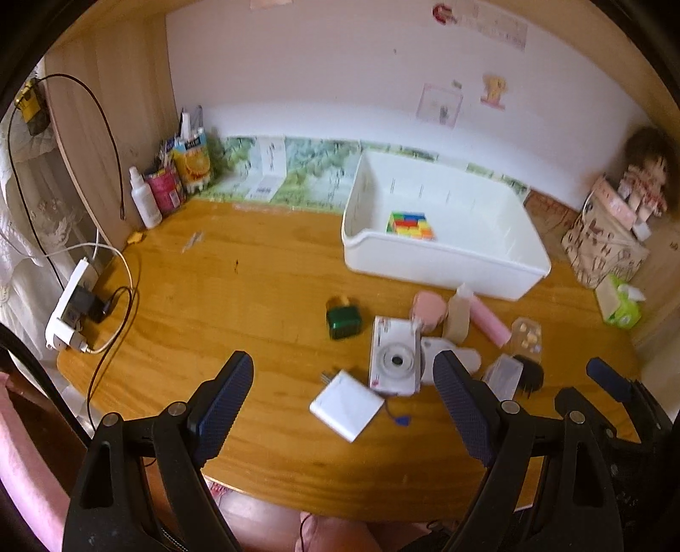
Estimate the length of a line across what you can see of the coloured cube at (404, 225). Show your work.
Physical size ≈ 6.6 cm
Endpoints: (387, 223), (431, 228)
Size in pixels = √((431 − 387)² + (228 − 223)²) = 44 px
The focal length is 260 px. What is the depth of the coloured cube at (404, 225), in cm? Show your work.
Distance from the camera = focal length × physical size / size in pixels = 260 × 6.6 / 44 = 39.0 cm
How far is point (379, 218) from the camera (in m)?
0.45
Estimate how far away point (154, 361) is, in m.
0.27
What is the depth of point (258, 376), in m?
0.28
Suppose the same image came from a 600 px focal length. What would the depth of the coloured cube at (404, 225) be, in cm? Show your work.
Distance from the camera = focal length × physical size / size in pixels = 600 × 6.6 / 44 = 90.0 cm
